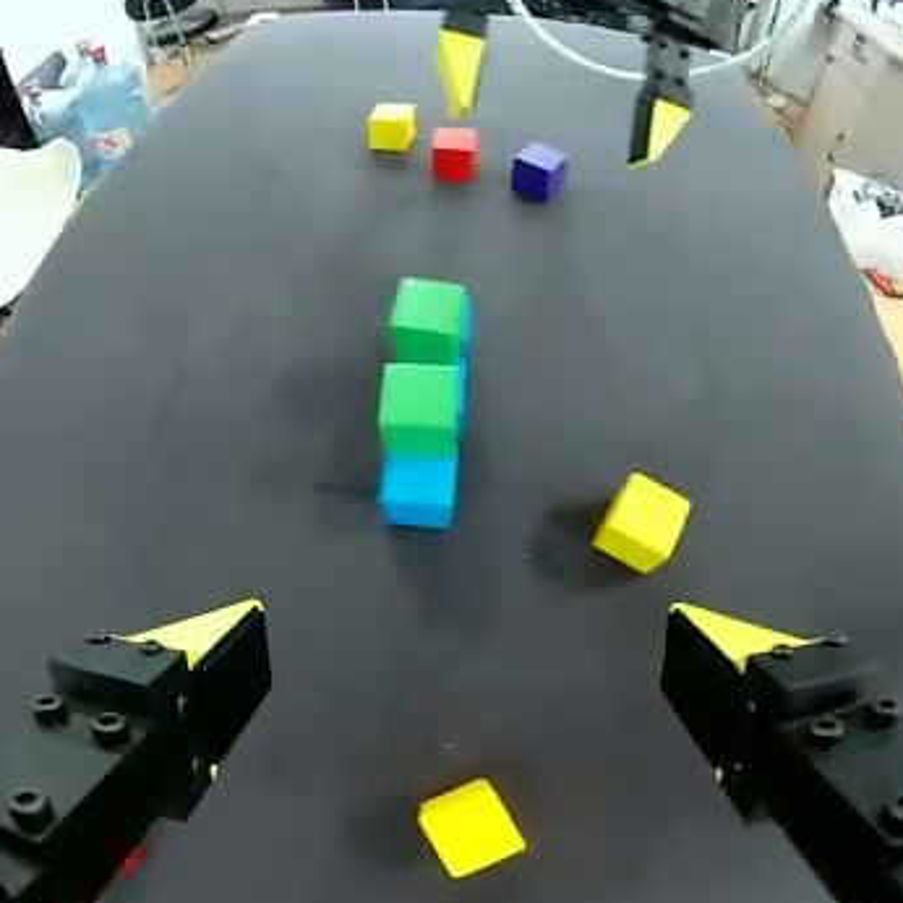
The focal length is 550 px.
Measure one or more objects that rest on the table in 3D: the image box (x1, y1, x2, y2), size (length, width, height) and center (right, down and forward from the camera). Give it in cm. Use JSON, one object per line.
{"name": "yellow cube", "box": [592, 472, 692, 574], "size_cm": [3.4, 3.3, 3.0], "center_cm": [8.6, 3.6, 24.4]}
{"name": "blue cube", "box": [378, 454, 459, 530], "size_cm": [3.1, 2.5, 3.0], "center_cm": [-1.4, 2.1, 24.9]}

